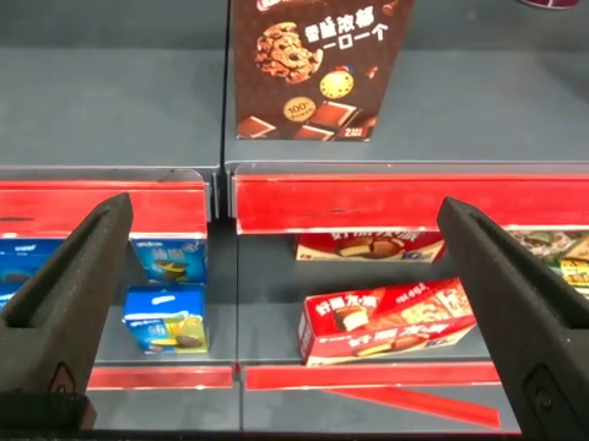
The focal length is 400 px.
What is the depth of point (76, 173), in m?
0.26
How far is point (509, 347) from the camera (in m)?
0.09
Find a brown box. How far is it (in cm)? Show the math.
Location: (317, 47)
Opposite edges: (236, 70), (392, 70)
Span in pixels = 392 - 236 = 156 px
Physical span ~ 9.0 cm
Depth = focal length * physical span / span in pixels = 400 * 9.0 / 156 = 23.1 cm
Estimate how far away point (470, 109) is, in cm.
30.0
